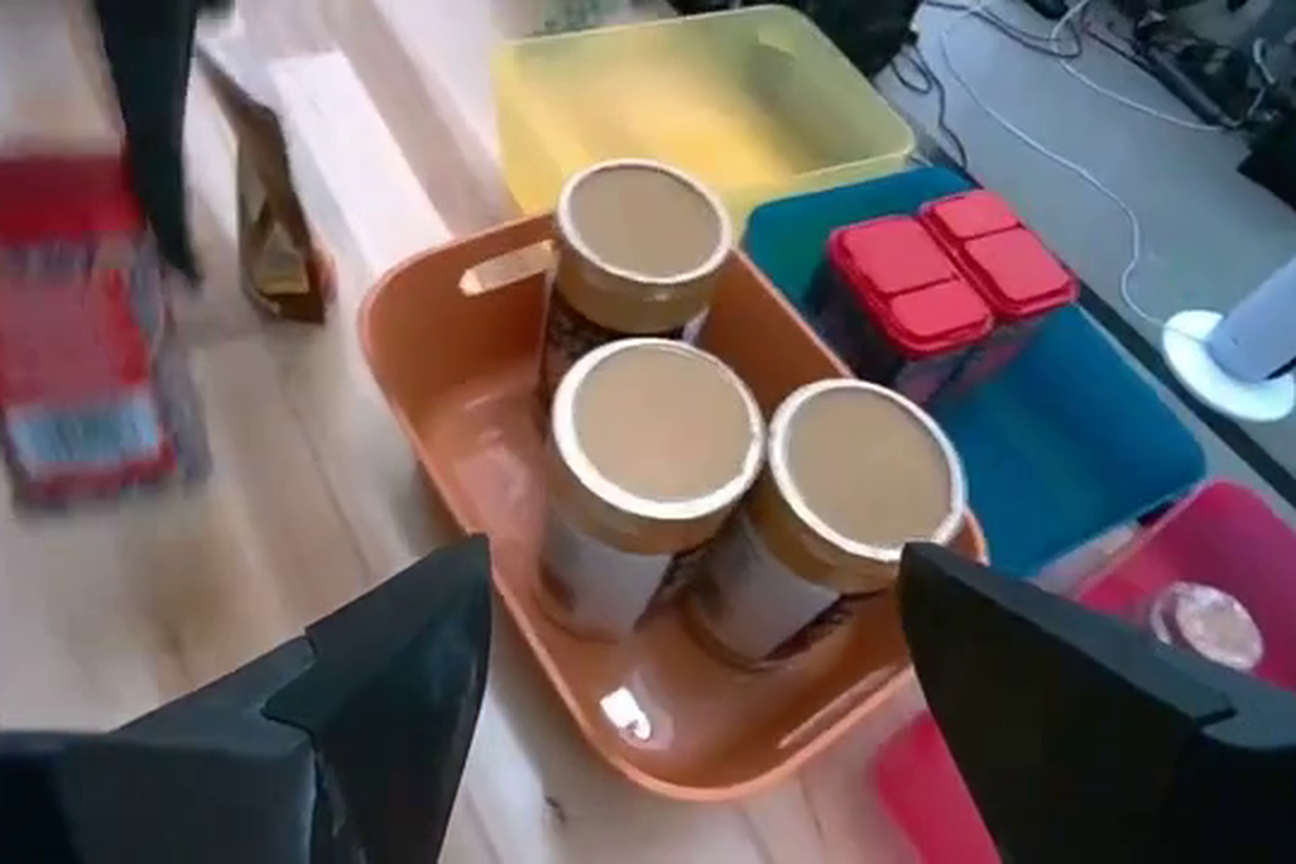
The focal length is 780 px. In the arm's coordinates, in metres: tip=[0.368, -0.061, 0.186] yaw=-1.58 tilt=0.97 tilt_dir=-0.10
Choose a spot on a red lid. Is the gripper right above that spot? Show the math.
Red lid: pixel (1028, 286)
Where the gripper would land: (601, 763)
Offset right in the image: about 0.170 m
Offset up in the image: about 0.187 m
Image right, in the arm's axes = (cos(yaw), sin(yaw)) = (cos(-1.58), sin(-1.58)) = (-0.009, -1.000)
Image up, in the arm's axes = (-sin(yaw), cos(yaw)) = (1.000, -0.009)
Move = offset right * image right + offset up * image up = 0.170 * (-0.009, -1.000) + 0.187 * (1.000, -0.009) = (0.185, -0.172) m
Target = tip + move = (0.368, -0.061) + (0.185, -0.172) = (0.553, -0.233) m
Length of the move = sqrt(0.185^2 + (-0.172)^2) = 0.253 m
Lined up (within 0.02 m)? 0.253 >= 0.02, so no
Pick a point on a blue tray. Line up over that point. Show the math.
Blue tray: pixel (1081, 454)
Where the gripper would land: (601, 763)
Offset right in the image: about 0.221 m
Offset up in the image: about 0.148 m
Image right, in the arm's axes = (cos(yaw), sin(yaw)) = (cos(-1.58), sin(-1.58)) = (-0.009, -1.000)
Image up, in the arm's axes = (-sin(yaw), cos(yaw)) = (1.000, -0.009)
Move = offset right * image right + offset up * image up = 0.221 * (-0.009, -1.000) + 0.148 * (1.000, -0.009) = (0.146, -0.222) m
Target = tip + move = (0.368, -0.061) + (0.146, -0.222) = (0.514, -0.283) m
Length of the move = sqrt(0.146^2 + (-0.222)^2) = 0.266 m
Lined up before the move (within 0.02 m)? 0.266 >= 0.02, so no
